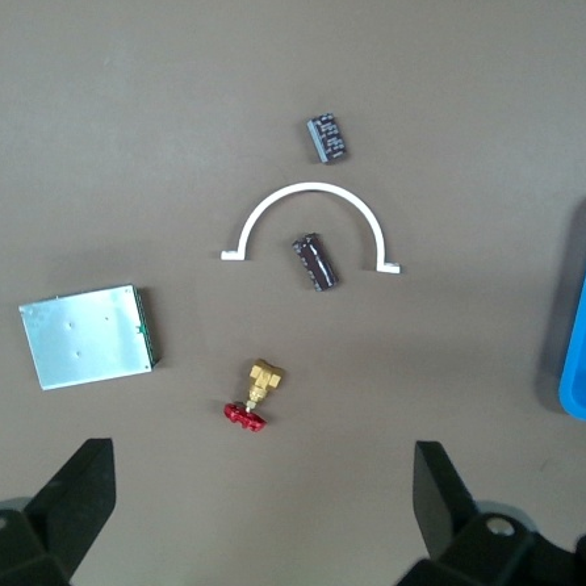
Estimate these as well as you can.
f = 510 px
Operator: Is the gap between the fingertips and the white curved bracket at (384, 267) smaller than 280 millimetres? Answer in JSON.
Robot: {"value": false}
